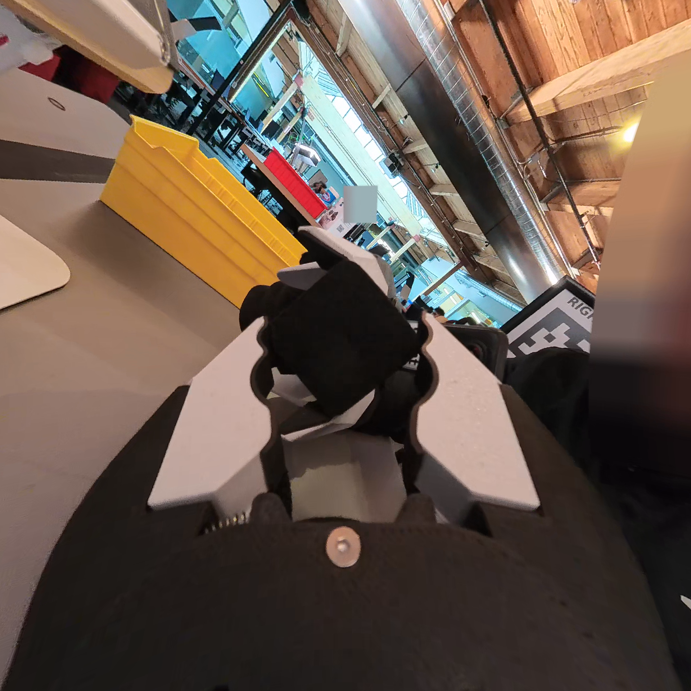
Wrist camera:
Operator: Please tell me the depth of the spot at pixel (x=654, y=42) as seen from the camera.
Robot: 2.07 m
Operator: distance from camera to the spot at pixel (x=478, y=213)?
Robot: 4.30 m
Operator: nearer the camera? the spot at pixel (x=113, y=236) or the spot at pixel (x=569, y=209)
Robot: the spot at pixel (x=113, y=236)
